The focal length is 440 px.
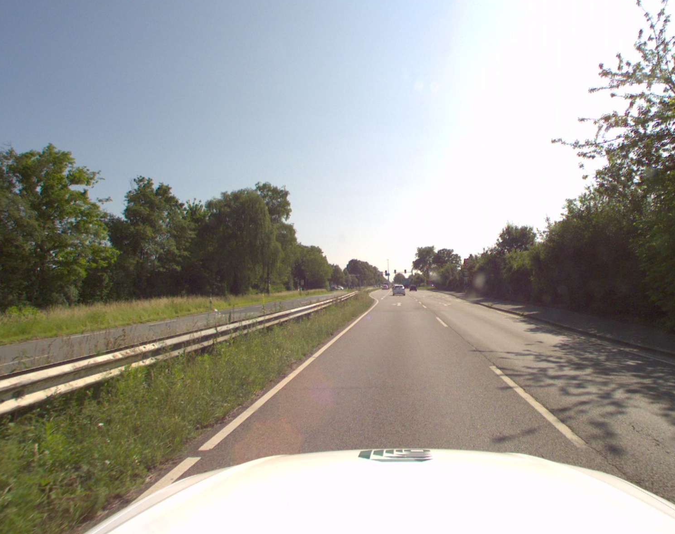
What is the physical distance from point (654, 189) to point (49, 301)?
3849 centimetres

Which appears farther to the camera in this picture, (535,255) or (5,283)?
(5,283)

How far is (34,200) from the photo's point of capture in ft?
106

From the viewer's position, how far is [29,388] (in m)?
4.46

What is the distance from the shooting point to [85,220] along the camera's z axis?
37.6 metres

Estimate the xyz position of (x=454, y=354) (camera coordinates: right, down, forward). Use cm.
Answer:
(262, 190, 936)

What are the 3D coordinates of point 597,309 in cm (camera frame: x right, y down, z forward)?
(1075, 172, 1681)

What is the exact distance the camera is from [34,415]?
4.45 meters

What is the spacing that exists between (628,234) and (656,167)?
2496 mm

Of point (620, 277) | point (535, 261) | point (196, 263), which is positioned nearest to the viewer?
point (620, 277)

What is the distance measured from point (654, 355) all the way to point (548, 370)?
3.83m

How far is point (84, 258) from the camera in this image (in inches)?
1488

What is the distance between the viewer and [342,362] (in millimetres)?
8851

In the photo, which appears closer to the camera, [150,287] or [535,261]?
[535,261]

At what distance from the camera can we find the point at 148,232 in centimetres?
4492

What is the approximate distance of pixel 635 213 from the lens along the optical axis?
14489 millimetres

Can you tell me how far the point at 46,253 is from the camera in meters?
37.1

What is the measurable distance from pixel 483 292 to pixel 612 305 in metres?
32.2

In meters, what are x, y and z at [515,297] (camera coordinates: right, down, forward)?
(13.86, 2.33, 32.38)

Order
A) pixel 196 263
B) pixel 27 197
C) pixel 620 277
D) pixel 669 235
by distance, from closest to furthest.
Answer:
1. pixel 669 235
2. pixel 620 277
3. pixel 27 197
4. pixel 196 263

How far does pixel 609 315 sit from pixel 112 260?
35.7m

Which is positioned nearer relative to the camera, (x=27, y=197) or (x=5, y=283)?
(x=5, y=283)

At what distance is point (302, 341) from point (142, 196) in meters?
42.1
